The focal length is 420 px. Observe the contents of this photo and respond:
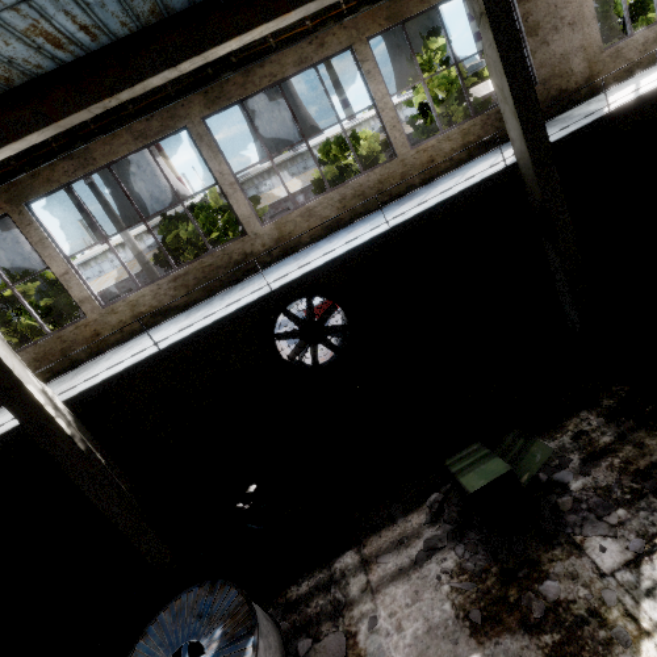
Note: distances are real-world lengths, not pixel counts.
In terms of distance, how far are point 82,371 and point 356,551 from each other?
6.99 meters

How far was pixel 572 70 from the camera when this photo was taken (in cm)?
990

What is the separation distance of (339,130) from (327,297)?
45.7 meters

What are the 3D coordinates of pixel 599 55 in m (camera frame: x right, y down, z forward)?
(6.98, -7.02, 9.89)

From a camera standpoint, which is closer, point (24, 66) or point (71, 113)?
point (71, 113)

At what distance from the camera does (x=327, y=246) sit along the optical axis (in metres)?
9.23

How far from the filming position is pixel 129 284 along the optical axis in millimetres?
30665

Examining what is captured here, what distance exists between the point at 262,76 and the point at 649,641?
36.3ft

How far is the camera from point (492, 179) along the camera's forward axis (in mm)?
8065

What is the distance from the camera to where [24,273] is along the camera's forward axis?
82.6 feet

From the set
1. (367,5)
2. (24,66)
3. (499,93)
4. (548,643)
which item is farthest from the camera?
(367,5)

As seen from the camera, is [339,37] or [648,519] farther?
[339,37]

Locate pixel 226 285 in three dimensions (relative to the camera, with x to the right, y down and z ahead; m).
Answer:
(-2.41, -1.08, 10.33)

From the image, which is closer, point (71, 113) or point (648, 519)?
point (648, 519)

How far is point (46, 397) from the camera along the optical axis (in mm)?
7628

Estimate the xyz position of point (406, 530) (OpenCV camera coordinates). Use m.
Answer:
(1.32, 3.29, 7.04)

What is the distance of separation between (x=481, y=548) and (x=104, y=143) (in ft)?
33.8

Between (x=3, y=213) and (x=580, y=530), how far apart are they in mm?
11971

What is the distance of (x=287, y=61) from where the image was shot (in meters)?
8.99

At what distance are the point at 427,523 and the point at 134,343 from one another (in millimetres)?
7147

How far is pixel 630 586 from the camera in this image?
4.82 m

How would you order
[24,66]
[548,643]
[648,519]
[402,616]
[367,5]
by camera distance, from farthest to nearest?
[367,5]
[24,66]
[402,616]
[648,519]
[548,643]

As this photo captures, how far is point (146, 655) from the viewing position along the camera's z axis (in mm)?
6128
